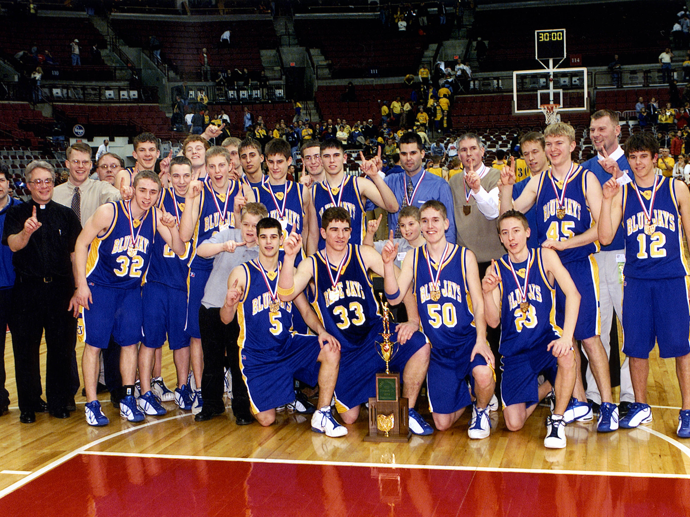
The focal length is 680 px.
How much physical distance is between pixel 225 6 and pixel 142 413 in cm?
2660

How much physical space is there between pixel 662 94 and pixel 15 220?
21882mm

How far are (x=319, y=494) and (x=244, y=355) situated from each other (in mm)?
1568

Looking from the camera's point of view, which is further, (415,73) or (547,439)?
(415,73)

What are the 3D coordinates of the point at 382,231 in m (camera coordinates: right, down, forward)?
(0.61, -0.44, 11.06)

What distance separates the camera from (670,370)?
254 inches

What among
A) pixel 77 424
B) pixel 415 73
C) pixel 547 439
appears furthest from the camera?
pixel 415 73

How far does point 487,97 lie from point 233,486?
69.3ft

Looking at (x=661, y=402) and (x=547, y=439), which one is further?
(x=661, y=402)

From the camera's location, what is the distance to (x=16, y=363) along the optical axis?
5.48m

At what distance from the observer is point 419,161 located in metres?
5.65

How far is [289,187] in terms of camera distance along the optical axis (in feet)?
18.5

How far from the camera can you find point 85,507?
3.78 meters

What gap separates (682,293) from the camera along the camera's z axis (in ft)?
15.5

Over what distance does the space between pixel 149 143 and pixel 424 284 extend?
2769 millimetres

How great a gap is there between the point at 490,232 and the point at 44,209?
12.0 feet

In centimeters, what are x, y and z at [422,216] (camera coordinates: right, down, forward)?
(56, -31, 494)

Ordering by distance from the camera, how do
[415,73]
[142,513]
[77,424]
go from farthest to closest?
[415,73]
[77,424]
[142,513]

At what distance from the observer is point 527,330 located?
4875 mm

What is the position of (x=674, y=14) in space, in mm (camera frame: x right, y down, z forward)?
(12500, -9287, 26140)

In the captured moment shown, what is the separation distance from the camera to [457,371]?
4946 millimetres

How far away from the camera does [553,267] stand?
480 cm

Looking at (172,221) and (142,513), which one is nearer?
(142,513)
